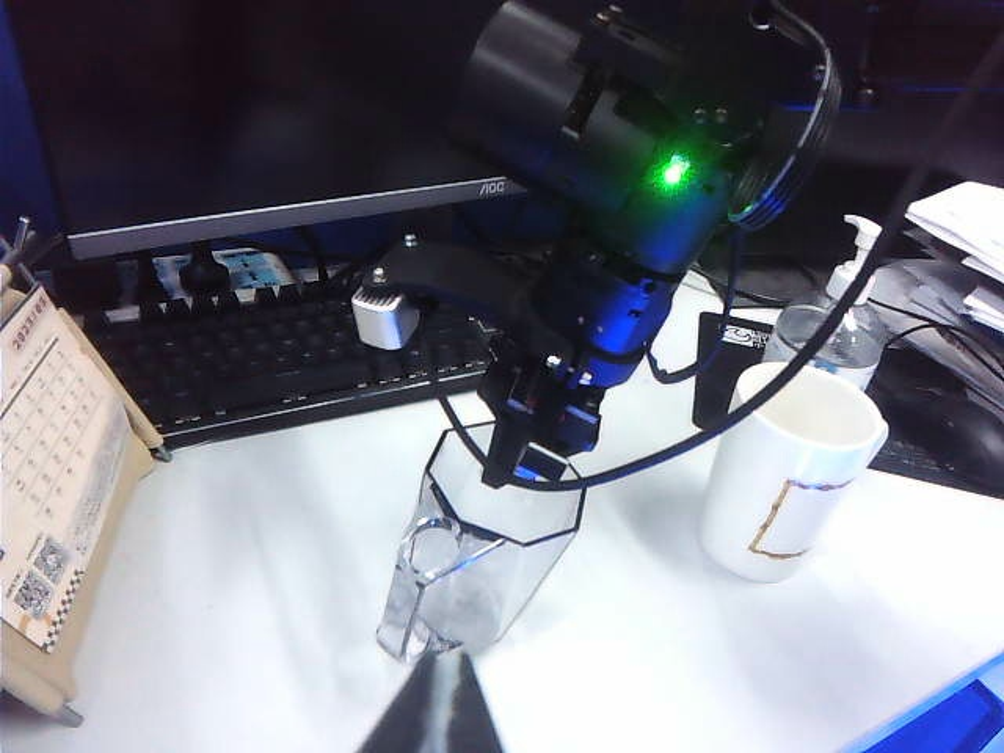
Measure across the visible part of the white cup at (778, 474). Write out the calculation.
Physical span: about 13.8 cm
Opposite edges: (720, 562), (843, 380)
Span in the image = sqrt((843 - 720)^2 + (562 - 380)^2) = 220 px
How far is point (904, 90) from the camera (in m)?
0.24
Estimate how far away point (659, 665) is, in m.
0.40
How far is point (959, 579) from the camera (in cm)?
48.2
